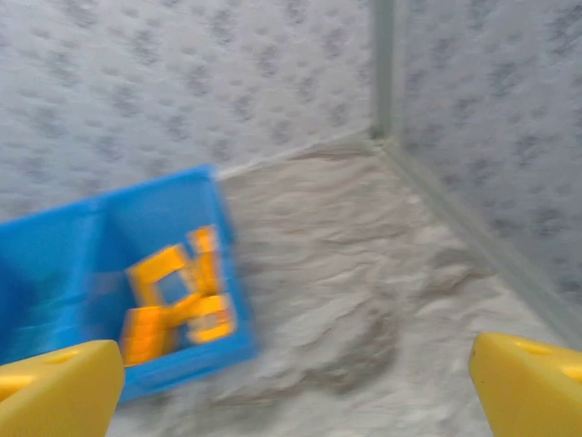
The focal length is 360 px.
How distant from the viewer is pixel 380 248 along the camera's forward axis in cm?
46.0

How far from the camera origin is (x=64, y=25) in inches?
18.37

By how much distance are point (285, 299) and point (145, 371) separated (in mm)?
168

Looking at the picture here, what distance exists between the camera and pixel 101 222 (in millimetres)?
425

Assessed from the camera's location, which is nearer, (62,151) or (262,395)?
(262,395)

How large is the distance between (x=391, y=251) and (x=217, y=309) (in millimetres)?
226

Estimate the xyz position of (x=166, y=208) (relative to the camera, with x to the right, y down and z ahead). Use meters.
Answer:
(-0.167, -0.015, 0.473)

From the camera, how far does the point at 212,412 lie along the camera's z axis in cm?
34.2

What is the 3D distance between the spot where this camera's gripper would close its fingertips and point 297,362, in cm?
29.5

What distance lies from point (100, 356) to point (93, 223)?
1.224ft

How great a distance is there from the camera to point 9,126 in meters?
0.514

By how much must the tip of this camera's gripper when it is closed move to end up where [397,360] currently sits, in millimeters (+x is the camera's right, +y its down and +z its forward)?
(104, 105, 259)

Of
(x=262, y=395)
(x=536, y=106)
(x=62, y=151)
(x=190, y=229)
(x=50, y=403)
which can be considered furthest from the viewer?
(x=62, y=151)

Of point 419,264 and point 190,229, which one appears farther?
point 190,229

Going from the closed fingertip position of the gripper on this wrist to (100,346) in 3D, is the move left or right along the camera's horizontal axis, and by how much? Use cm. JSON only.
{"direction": "left", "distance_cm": 4.8}

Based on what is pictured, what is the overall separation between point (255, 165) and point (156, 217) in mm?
232

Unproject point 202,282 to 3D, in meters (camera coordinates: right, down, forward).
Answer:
(-0.109, 0.078, 0.432)

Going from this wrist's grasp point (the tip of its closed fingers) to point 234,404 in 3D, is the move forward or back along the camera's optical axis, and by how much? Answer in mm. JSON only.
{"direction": "forward", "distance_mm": 251}

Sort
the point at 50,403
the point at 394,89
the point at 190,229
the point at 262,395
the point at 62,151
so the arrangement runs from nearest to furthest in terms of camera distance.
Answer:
the point at 50,403, the point at 262,395, the point at 190,229, the point at 62,151, the point at 394,89

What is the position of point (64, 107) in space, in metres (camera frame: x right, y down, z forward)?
(-0.339, -0.165, 0.522)

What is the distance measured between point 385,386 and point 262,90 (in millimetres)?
480

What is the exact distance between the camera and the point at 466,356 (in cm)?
34.5

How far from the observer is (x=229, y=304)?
0.328 m

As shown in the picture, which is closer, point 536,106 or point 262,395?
point 262,395

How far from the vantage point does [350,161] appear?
612 millimetres

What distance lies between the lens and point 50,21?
0.460 meters

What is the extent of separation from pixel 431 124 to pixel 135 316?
509mm
